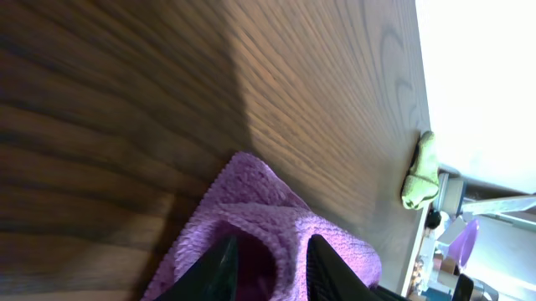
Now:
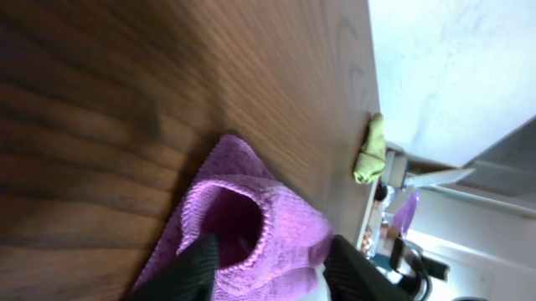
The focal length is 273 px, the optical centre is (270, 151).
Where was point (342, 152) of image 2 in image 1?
[387, 174]
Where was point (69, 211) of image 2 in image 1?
[39, 245]
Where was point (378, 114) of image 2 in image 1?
[428, 133]
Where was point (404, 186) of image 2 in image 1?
[460, 213]
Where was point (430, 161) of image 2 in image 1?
[492, 185]
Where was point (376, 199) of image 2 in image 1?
[427, 226]
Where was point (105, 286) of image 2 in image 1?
out of view
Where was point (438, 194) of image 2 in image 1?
[503, 223]
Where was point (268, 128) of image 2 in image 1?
[300, 146]
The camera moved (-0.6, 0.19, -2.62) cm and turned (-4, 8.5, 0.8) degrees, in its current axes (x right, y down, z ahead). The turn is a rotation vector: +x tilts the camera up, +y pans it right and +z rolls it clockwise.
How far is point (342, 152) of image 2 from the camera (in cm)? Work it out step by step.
In image 1: (387, 174)
Lens distortion: small
Without the rotation = (387, 174) rotated by (4, -8.5, -0.8) degrees = (341, 153)
Shift in x = 341 - 342 = -1 px, too small to triangulate
Estimated depth ≈ 47.8 cm
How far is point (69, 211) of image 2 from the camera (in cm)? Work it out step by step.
In image 1: (39, 245)
Lens distortion: small
Without the rotation = (39, 245) rotated by (4, -8.5, -0.8) degrees = (-32, 241)
Shift in x = -32 - 69 = -101 px
Pixels from centre = -32 - 270 = -302 px
Depth = (focal length × move right - pixels from centre × move ahead) / shift = (273 × (-0.6) - (-302) × (-2.62)) / (-101) = (-163.8 - 791.24) / (-101) = -955.04 / (-101) = 9.5 cm
